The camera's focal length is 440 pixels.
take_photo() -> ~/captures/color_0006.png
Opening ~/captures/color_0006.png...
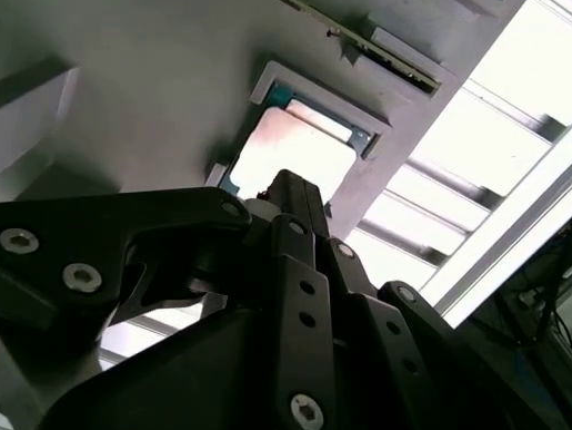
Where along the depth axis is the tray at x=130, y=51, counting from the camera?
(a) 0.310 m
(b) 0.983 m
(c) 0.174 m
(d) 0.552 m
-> (c)
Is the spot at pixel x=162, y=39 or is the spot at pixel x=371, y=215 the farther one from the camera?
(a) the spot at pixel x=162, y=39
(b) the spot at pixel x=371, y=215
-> (b)
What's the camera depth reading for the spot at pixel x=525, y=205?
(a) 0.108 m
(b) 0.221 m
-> (b)
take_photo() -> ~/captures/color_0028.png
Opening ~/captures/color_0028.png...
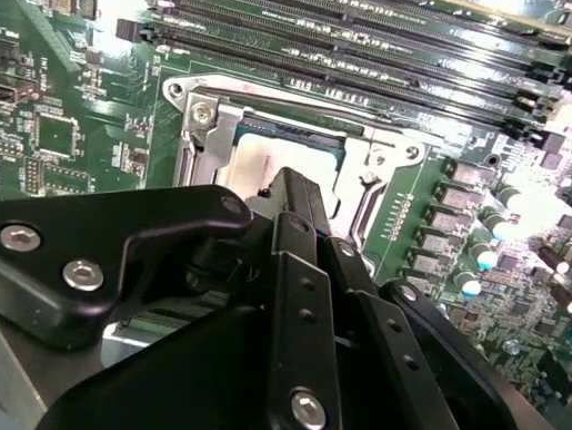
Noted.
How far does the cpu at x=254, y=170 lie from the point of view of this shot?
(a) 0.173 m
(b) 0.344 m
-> (a)
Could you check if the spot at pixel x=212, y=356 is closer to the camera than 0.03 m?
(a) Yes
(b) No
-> (b)
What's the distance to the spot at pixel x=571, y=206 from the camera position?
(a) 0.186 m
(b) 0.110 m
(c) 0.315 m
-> (a)
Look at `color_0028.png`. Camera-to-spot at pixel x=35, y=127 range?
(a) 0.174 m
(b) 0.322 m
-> (a)
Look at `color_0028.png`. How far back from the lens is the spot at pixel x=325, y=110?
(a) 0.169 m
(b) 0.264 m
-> (a)
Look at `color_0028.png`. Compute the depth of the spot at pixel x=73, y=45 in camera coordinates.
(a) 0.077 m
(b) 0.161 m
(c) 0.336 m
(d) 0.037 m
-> (b)
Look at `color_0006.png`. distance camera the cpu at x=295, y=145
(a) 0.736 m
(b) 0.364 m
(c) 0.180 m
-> (c)
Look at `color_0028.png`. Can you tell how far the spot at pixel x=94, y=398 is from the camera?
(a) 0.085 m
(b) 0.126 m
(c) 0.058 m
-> (c)
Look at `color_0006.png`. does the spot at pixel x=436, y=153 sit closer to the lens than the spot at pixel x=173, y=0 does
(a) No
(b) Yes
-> (a)
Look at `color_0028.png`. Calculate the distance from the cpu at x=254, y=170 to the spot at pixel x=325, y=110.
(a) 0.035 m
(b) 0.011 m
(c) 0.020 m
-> (a)
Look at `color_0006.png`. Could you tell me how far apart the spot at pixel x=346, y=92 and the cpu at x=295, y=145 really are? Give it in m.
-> 0.030 m
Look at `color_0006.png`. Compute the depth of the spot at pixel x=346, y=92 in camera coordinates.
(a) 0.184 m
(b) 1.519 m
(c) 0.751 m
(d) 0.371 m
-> (a)
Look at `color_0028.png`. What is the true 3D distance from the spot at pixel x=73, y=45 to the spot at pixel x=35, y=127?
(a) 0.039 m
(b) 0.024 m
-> (a)
